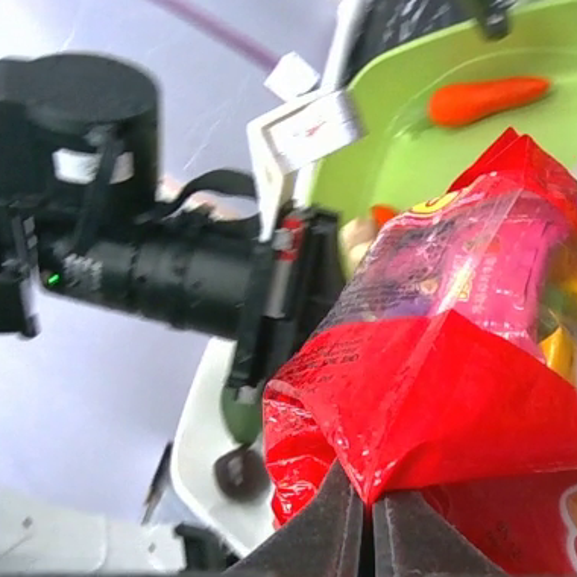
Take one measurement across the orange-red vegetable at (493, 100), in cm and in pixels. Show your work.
True size ~ 12.6 cm
Endpoints: (427, 108), (545, 95)
Apparent size = sqrt((545 - 427)**2 + (108 - 95)**2) = 119 px
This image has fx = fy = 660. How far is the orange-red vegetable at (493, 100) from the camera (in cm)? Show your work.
Depth = focal length * true size / apparent size = 660 * 12.6 / 119 = 69.9 cm
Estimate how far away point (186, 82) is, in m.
0.831
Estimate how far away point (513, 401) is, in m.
0.122
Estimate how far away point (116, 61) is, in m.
0.288
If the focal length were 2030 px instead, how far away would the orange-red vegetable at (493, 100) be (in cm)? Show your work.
Depth = focal length * true size / apparent size = 2030 * 12.6 / 119 = 214.9 cm
